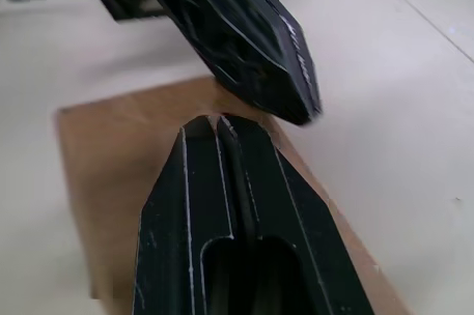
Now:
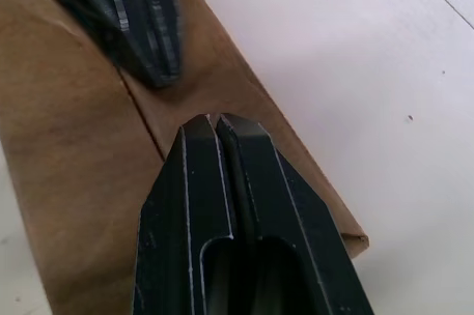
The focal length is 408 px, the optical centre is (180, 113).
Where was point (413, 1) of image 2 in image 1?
[455, 77]
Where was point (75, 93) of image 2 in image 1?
hidden
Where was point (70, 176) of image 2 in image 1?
hidden
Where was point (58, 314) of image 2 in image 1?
on the gripper
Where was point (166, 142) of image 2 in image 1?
hidden
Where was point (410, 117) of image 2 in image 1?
[460, 200]
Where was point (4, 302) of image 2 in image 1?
out of view
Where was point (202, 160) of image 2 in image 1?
on the gripper
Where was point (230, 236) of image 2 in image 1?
on the gripper
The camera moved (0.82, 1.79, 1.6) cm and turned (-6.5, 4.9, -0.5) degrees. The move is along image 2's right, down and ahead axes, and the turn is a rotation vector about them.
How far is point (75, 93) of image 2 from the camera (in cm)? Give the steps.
Match in image 1: hidden, so can't triangulate
Estimated depth ≈ 11.0 cm
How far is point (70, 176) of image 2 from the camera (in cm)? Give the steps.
Match in image 1: hidden, so can't triangulate
Estimated depth ≈ 9.9 cm
